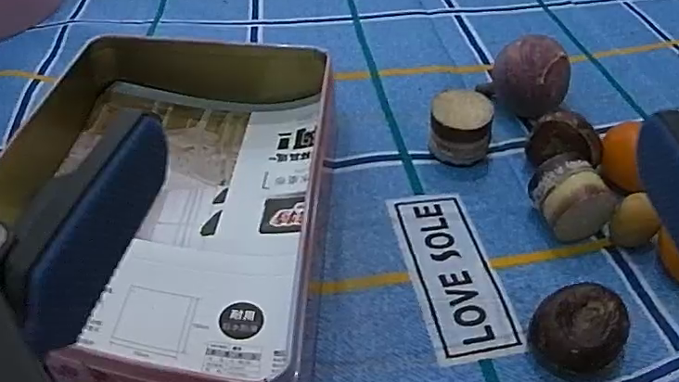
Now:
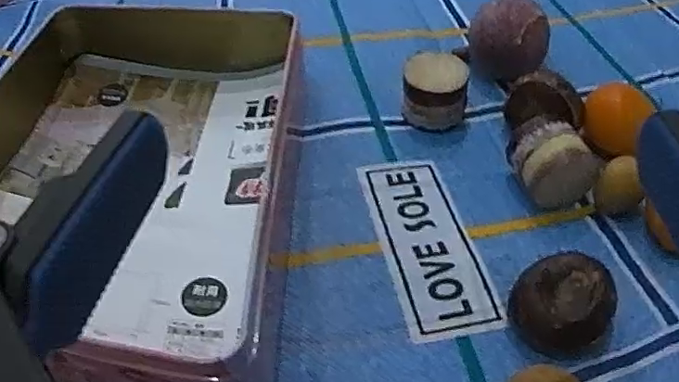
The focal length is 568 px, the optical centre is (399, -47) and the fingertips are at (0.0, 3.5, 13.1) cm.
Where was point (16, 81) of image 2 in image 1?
[53, 108]
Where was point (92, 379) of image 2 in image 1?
out of view
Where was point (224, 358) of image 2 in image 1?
[268, 380]
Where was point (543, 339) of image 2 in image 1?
[561, 363]
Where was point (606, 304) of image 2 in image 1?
[619, 331]
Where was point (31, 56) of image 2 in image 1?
[67, 83]
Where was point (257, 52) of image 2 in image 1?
[288, 85]
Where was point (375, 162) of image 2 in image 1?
[403, 195]
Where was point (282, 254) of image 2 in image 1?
[317, 282]
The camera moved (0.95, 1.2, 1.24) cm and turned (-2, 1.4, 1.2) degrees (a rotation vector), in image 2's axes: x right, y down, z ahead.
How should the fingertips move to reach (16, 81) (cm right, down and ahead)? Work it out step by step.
In image 1: (53, 108)
Lens distortion: too large to triangulate
Depth by eye ≈ 23.7 cm
Right of the camera ≈ -19.6 cm
Down from the camera ≈ 6.5 cm
Offset = (right, down, depth) − fingertips = (-19.6, 6.5, 23.7) − (0.0, 3.5, 13.1) = (-19.6, 3.0, 10.6) cm
Between the fingers? no
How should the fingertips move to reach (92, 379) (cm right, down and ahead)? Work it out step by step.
In image 1: out of view, so can't triangulate
Depth by eye ≈ 12.7 cm
Right of the camera ≈ -10.2 cm
Down from the camera ≈ 14.1 cm
Offset = (right, down, depth) − fingertips = (-10.2, 14.1, 12.7) − (0.0, 3.5, 13.1) = (-10.2, 10.6, -0.4) cm
Between the fingers? no
